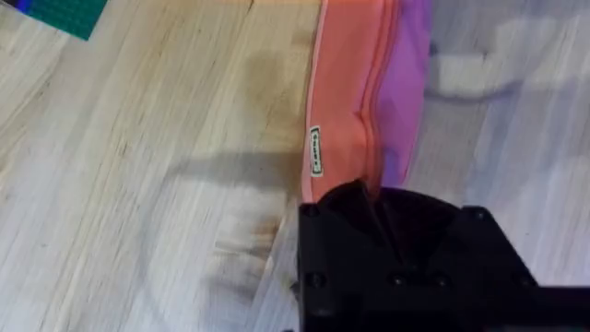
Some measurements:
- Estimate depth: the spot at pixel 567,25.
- 304 mm
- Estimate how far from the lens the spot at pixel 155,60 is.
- 291 mm
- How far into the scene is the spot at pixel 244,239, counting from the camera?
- 280 mm
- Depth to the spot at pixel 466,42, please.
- 300 mm
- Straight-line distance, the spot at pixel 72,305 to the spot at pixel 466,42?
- 403 mm
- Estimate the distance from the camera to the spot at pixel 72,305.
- 273 mm
